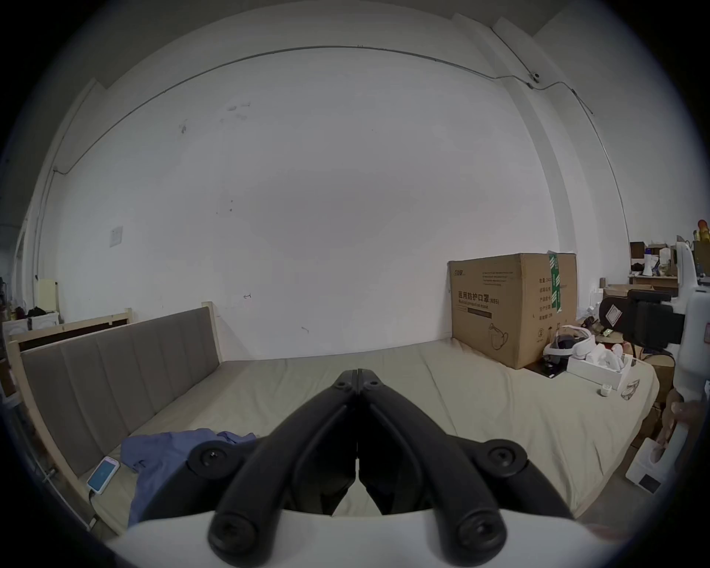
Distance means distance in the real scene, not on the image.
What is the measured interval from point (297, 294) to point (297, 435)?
117.2 cm

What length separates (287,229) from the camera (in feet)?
3.822

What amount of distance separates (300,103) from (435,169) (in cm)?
110.5

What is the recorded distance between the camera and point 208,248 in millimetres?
1110

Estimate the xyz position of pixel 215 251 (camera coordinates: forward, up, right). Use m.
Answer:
(1.116, 0.210, -0.869)

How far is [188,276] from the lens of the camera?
1095mm

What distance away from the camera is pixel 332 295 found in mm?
1204

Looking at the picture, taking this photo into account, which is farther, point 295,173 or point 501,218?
point 501,218

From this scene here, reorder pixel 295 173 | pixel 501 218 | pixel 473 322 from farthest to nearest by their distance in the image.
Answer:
pixel 501 218 → pixel 295 173 → pixel 473 322

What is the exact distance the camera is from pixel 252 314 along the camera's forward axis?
3.782 feet

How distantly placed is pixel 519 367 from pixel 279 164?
5.595 feet

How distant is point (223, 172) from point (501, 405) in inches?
73.75

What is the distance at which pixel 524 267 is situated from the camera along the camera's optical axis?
0.672 m

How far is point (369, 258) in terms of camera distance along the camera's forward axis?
122.3 cm

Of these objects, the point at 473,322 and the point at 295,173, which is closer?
the point at 473,322

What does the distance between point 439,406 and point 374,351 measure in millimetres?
628

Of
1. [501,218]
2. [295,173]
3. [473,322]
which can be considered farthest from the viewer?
[501,218]

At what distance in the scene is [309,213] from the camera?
1177 mm

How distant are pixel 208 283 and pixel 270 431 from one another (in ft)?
3.316

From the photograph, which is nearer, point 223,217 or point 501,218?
point 223,217

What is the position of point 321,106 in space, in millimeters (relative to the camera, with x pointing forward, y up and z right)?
(1157, 1300, -246)

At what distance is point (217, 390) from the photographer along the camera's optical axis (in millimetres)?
736

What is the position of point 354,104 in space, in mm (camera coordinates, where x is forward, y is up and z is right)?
(1181, 1334, -10)
